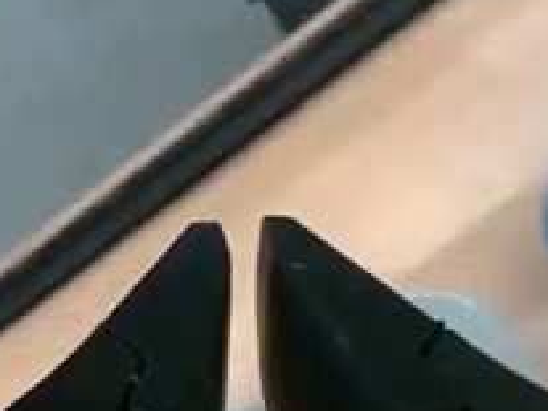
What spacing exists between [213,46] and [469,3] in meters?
1.032

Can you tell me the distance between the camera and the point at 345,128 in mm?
443

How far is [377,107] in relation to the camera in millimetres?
441

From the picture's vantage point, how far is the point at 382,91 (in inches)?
17.42

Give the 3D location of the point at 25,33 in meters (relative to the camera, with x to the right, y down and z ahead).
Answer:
(-0.475, -0.326, 1.563)

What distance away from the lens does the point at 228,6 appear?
4.743ft

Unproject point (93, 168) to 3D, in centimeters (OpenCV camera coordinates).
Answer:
(-31.2, -6.4, 144.6)

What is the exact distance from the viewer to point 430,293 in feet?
1.356

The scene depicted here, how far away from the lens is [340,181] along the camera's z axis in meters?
0.437

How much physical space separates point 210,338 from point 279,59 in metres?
0.382

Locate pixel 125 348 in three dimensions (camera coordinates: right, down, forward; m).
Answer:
(-0.013, 0.012, 0.072)

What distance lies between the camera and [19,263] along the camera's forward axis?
46.3 centimetres

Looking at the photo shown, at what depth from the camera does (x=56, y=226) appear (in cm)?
46.4

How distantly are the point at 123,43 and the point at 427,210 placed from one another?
3.801 ft

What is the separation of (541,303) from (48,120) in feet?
4.037

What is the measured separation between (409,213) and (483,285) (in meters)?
0.046

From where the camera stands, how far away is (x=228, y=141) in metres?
0.449
